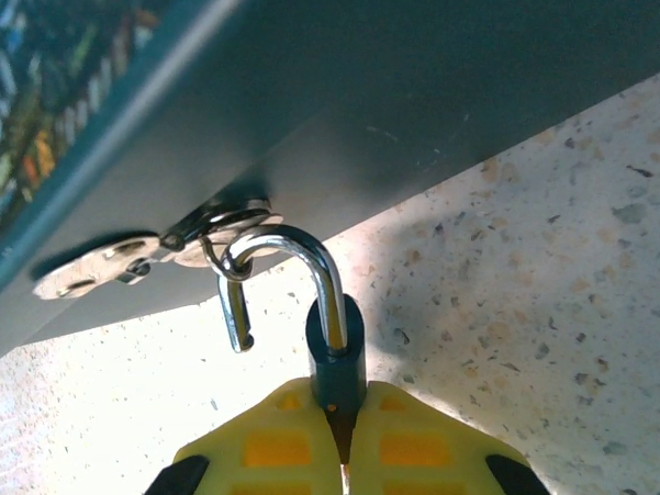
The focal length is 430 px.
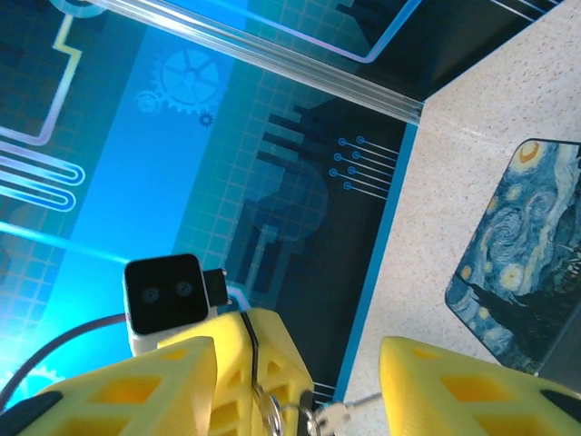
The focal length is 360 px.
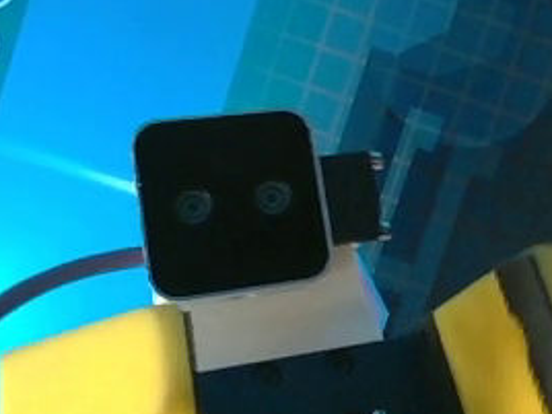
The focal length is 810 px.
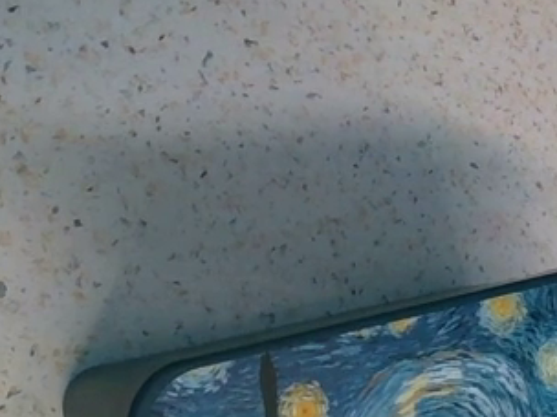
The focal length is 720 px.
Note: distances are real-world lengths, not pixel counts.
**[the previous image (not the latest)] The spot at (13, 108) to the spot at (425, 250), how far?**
39.8 centimetres.

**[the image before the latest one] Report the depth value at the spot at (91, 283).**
77.3 centimetres.

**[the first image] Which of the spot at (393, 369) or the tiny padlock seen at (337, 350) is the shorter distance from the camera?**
The tiny padlock seen at (337, 350).

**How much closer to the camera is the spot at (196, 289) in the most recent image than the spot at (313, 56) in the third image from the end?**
52.6 centimetres.

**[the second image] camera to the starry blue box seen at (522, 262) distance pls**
28.0 centimetres.

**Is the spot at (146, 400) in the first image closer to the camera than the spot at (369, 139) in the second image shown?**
Yep.

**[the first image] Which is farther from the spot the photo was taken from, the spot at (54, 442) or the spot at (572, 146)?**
The spot at (54, 442).

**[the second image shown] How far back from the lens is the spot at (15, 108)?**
68.5 centimetres.

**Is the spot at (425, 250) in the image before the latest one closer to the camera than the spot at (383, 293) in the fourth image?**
Nope.

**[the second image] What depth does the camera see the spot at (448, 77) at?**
68.5 centimetres.

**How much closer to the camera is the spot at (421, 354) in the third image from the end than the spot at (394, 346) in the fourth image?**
9.6 centimetres.

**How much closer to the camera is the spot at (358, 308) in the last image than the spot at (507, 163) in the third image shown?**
49.4 centimetres.

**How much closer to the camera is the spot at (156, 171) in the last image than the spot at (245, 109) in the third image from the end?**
53.3 centimetres.

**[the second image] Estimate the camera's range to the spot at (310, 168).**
78.5 centimetres.

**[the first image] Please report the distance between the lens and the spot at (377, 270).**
10.6 centimetres.

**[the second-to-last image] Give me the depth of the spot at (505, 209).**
75.2 centimetres.

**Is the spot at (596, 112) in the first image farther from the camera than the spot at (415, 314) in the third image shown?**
Nope.

